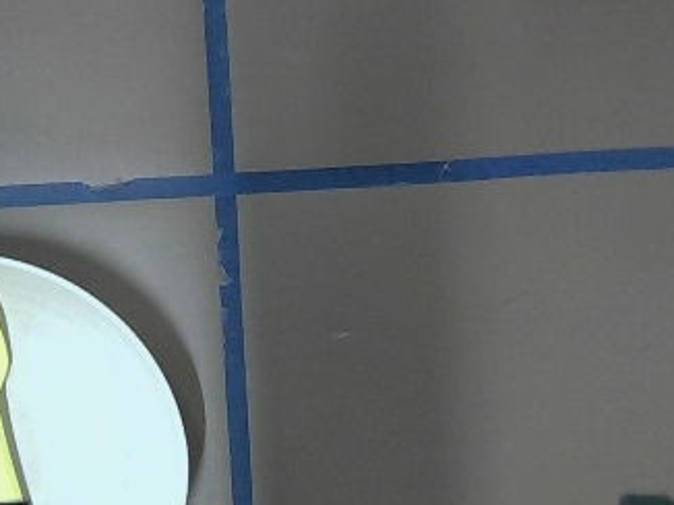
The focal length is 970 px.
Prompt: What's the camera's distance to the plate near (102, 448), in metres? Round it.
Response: 0.45 m

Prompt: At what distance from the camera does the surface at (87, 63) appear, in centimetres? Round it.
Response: 42 cm

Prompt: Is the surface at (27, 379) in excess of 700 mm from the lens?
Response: no

